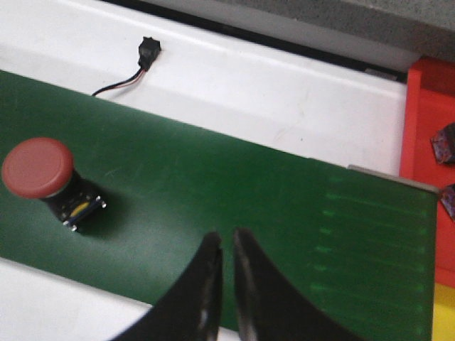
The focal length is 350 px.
The red tray near column 426, row 142 within 46cm of the fingers' ends? (yes/no)
Yes
Is the tool tip left of the red button near column 38, row 168? (yes/no)
No
How far into the scene is the red button near column 38, row 168, counting from the camera (centimeters)?
21cm
